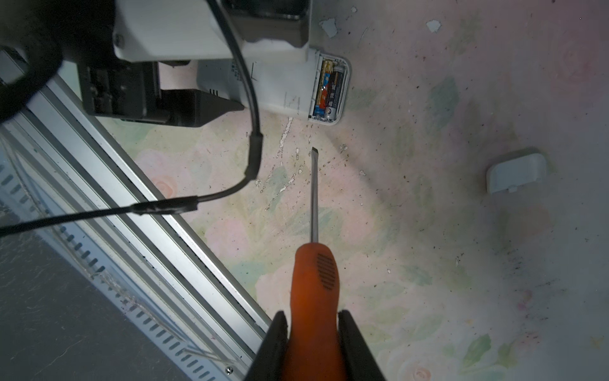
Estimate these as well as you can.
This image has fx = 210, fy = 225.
**Question:** How wide does the hand have to open to take the small white cover? A rough figure will do.
**Answer:** 3cm

**Question:** Which is closer to the camera if you compare the orange-handled screwdriver and the small white cover?
**Answer:** The orange-handled screwdriver

